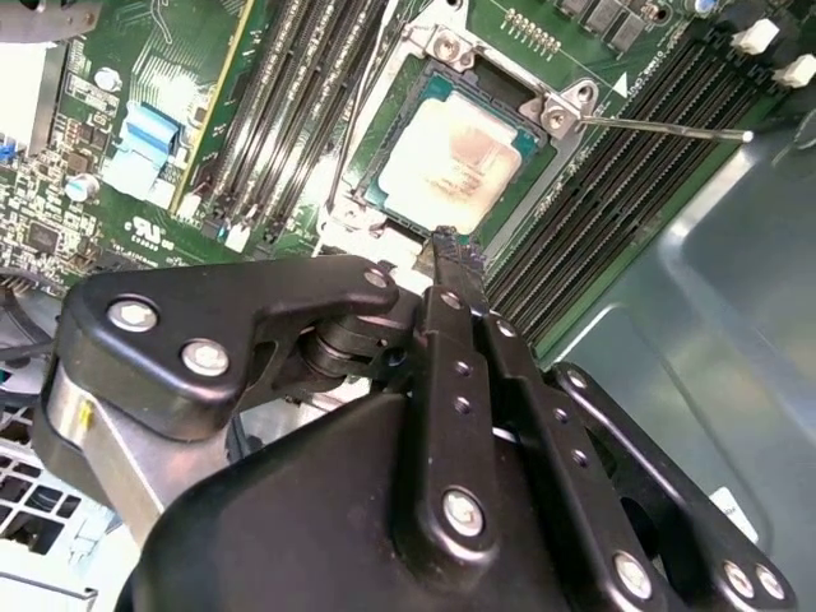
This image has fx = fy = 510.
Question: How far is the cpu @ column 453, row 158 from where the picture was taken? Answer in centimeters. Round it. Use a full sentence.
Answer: The cpu @ column 453, row 158 has a depth from the camera of 18 cm.

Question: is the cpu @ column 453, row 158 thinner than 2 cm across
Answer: nope

